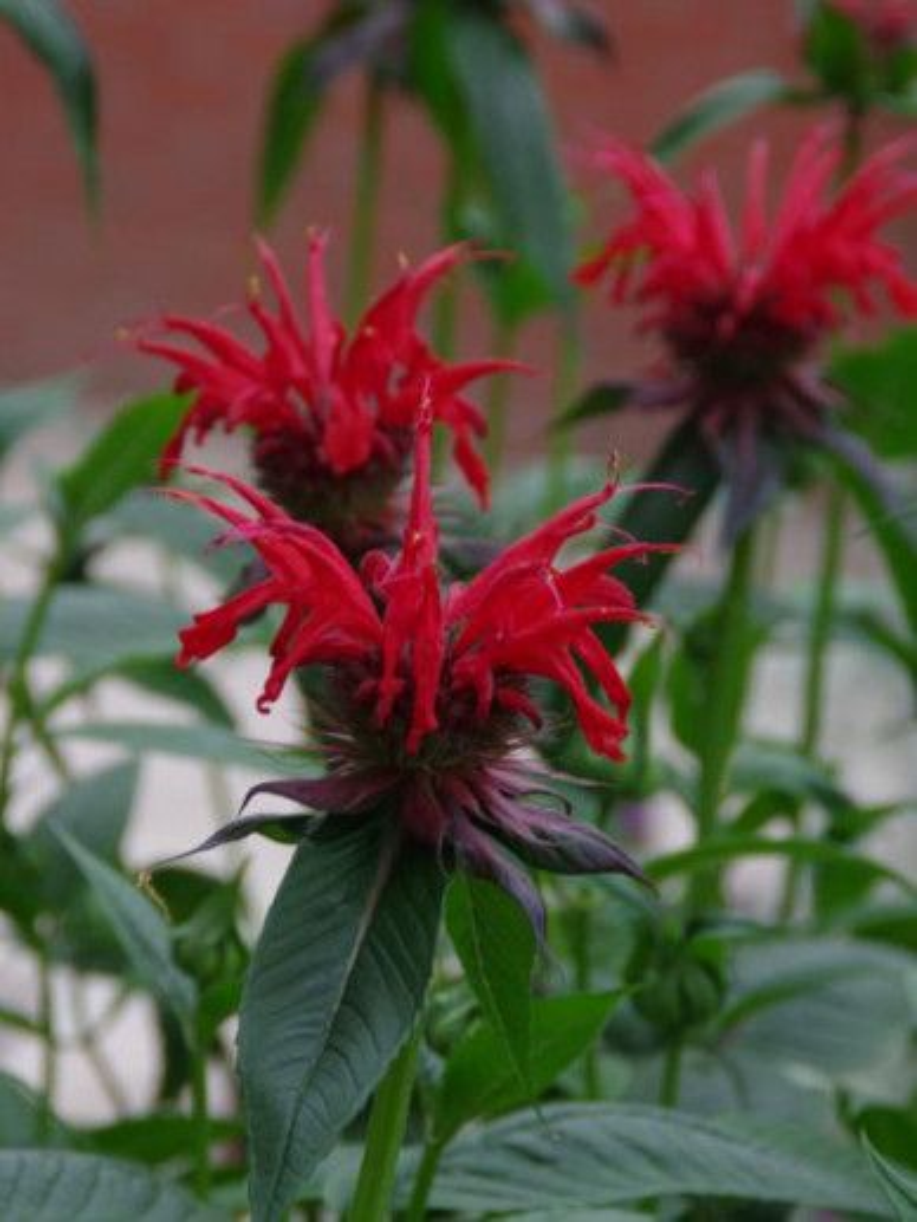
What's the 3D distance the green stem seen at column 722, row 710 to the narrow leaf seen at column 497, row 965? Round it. approx. 0.17m
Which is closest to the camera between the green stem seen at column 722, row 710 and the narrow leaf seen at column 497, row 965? the narrow leaf
